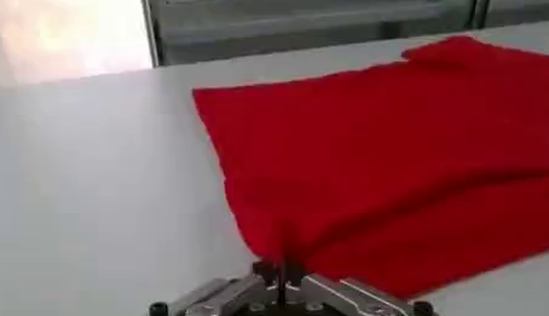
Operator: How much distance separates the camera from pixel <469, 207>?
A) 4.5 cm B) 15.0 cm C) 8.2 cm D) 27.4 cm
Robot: D
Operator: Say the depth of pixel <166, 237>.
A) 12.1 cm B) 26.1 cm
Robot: B
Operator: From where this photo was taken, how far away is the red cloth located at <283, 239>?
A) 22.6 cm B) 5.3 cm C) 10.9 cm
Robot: A
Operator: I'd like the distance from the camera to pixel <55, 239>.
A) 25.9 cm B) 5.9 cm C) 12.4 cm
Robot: A
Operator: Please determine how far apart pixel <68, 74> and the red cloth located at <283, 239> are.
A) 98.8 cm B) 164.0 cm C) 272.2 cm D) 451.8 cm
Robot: B
